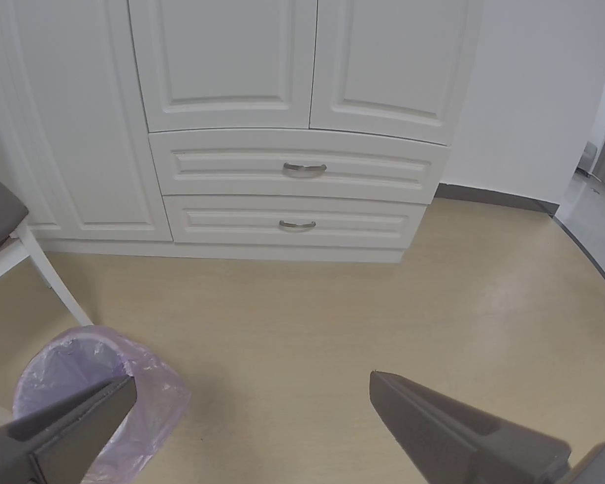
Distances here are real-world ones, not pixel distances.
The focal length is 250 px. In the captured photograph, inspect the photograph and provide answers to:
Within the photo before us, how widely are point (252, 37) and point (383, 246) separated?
713 mm

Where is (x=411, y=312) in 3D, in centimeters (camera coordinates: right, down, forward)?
(34.6, 21.4, 77.4)

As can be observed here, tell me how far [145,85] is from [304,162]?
43.0cm

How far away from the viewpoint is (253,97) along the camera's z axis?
1.736ft

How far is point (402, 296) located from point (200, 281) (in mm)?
657

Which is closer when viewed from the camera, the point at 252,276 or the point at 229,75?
the point at 229,75

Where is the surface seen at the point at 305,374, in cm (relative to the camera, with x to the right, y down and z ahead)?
(1.7, 31.9, 58.0)

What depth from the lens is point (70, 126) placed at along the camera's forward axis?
1.530 ft

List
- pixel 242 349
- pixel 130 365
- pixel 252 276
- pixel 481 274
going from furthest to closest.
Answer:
pixel 481 274, pixel 252 276, pixel 242 349, pixel 130 365

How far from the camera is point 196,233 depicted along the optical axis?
0.756 metres

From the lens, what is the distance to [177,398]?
0.366 meters

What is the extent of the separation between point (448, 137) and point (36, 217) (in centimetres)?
136.3

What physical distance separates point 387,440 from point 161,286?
2.466 ft

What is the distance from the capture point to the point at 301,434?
470 millimetres

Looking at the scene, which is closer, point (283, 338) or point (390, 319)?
point (283, 338)

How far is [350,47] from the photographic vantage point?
0.484 meters

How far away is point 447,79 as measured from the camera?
53.8 centimetres

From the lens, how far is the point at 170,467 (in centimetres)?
35.8

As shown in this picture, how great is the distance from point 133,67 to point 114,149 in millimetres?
227

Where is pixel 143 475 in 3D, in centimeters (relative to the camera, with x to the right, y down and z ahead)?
(-29.6, 48.1, 32.8)

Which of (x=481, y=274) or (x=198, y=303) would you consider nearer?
(x=198, y=303)

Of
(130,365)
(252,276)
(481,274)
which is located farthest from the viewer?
(481,274)

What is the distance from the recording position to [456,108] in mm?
584
